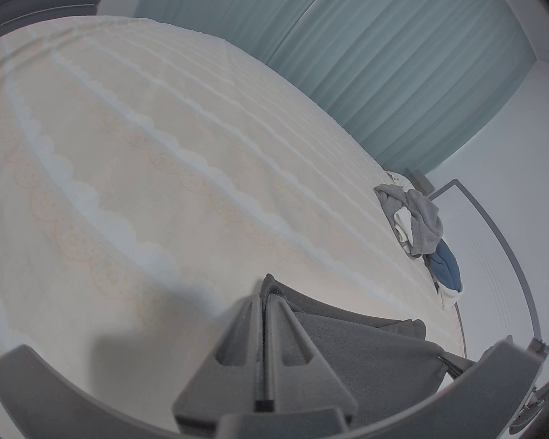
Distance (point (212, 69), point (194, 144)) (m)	0.274
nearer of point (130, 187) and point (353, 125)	point (130, 187)
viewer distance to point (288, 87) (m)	0.688
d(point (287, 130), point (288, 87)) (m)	0.620
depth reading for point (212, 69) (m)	0.259
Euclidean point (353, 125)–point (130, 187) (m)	1.557
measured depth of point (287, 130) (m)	0.281
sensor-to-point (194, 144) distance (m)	0.131
